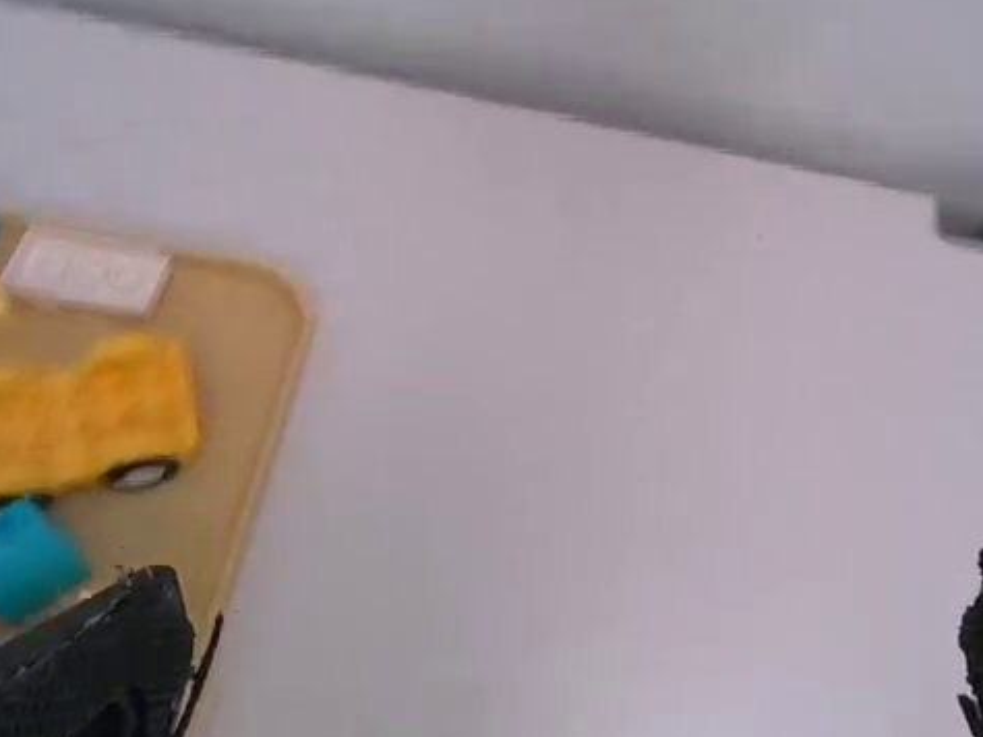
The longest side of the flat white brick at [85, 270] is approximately 68 mm.
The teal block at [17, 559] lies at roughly 292 mm from the camera.
